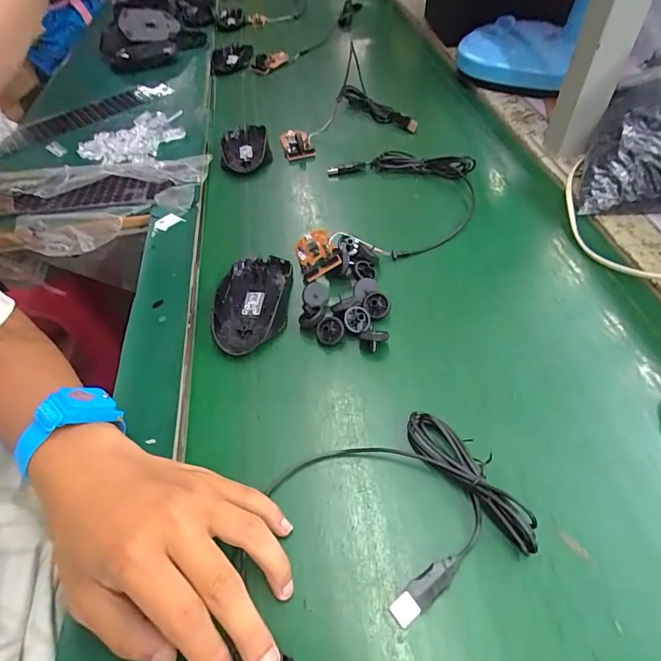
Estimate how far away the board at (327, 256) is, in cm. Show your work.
Edges: (295, 244), (476, 198)
Actual span ≈ 19.6 cm
Apparent span = √((476 - 295)² + (244 - 198)²) = 187 px
Focal length ≈ 430 px
Depth = focal length · actual span / apparent span = 430 · 19.6 / 187 = 45.1 cm
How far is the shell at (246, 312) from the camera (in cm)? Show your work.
Edges: (247, 258), (247, 355)
Actual span ≈ 8.7 cm
Apparent span = 355 - 258 = 97 px
Depth = focal length · actual span / apparent span = 430 · 8.7 / 97 = 38.6 cm
